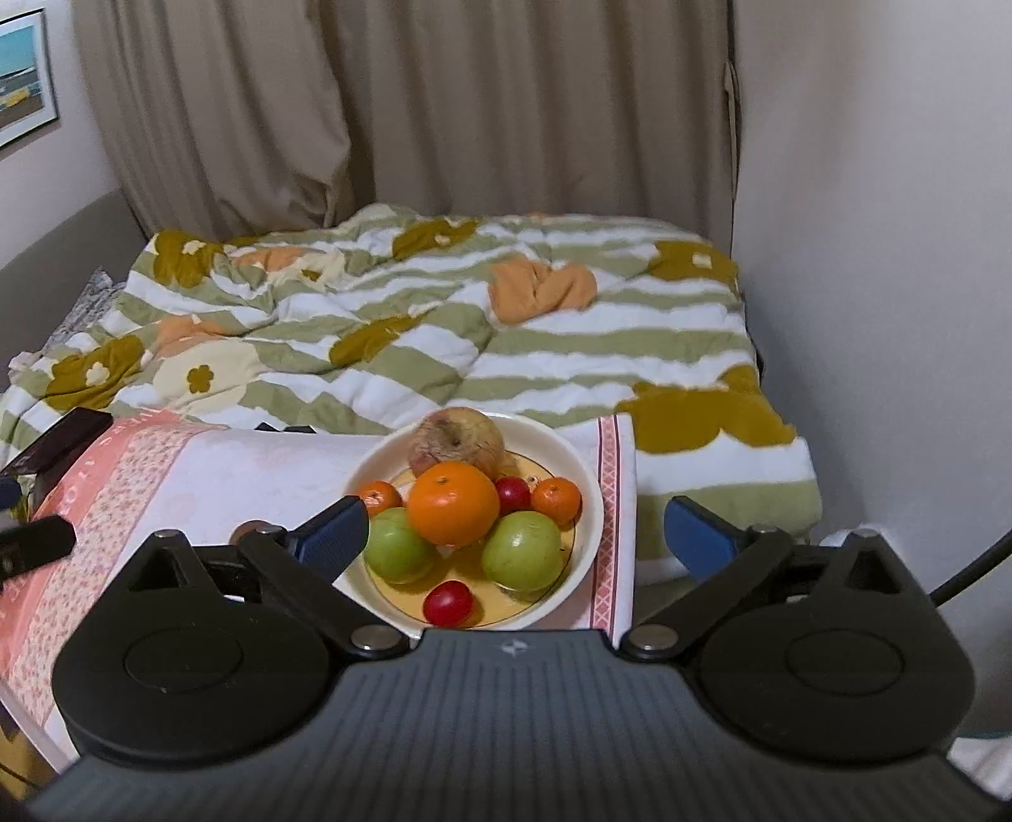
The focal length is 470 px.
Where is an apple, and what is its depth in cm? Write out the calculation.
Location: (522, 558)
Endpoints: (482, 552), (564, 552)
Span in the image = 564 - 482 = 82 px
Actual span ≈ 5.2 cm
Distance from the camera = focal length × actual span / span in the image = 470 × 5.2 / 82 = 29.8 cm
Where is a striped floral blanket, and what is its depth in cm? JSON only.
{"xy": [360, 326], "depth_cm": 90.1}
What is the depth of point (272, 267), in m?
1.10
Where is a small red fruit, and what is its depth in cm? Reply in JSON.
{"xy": [448, 603], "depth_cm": 27.6}
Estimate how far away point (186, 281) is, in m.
1.01
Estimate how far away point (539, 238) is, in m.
1.14
